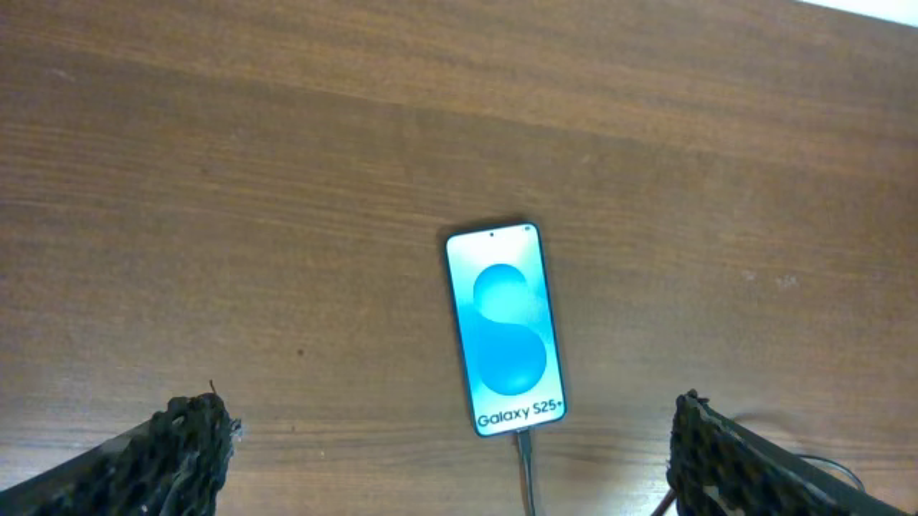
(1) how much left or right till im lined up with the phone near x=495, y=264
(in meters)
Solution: right: 0.027
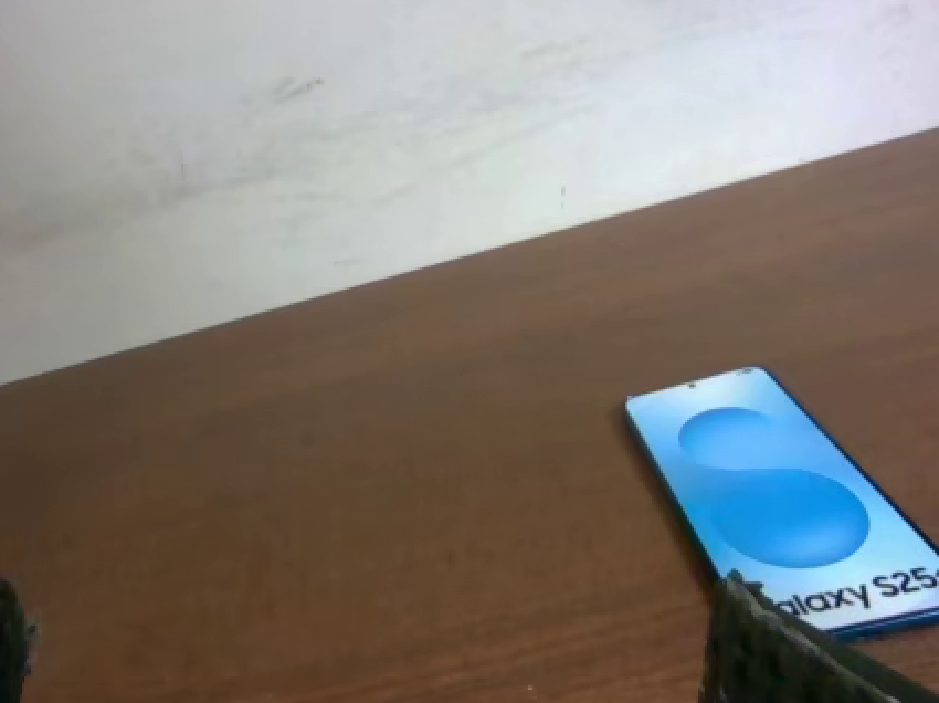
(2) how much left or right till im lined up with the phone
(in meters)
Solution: right: 0.168
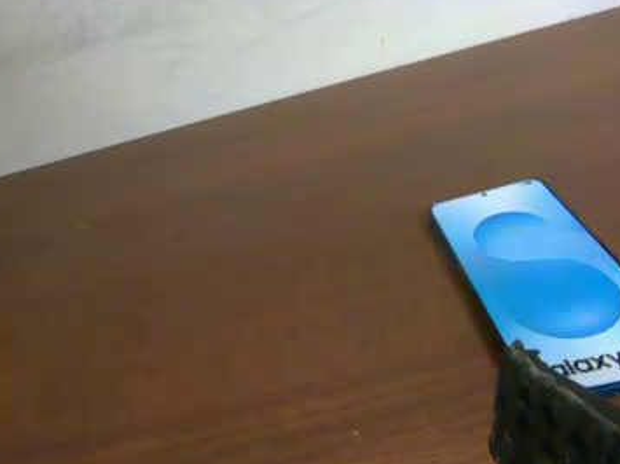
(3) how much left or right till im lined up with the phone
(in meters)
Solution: right: 0.168
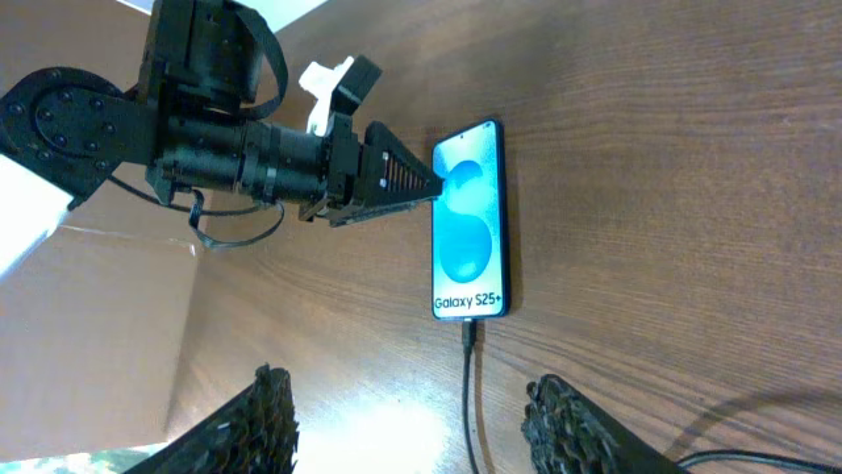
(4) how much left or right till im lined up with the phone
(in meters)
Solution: right: 0.041
